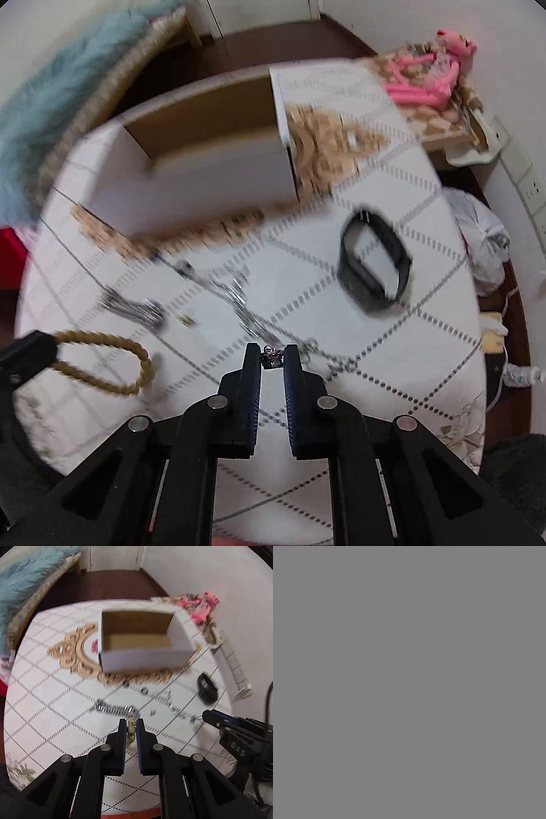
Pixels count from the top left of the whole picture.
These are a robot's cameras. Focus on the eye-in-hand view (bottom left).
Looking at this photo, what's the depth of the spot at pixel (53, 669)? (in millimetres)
About 237 mm.
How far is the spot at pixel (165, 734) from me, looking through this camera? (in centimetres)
Close to 22 cm.
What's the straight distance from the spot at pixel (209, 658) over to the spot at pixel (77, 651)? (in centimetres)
The distance is about 34 cm.
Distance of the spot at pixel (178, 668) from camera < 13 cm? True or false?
false
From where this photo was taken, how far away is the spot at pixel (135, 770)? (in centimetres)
It's about 18 cm away.
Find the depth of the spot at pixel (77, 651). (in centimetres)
26 cm or so.
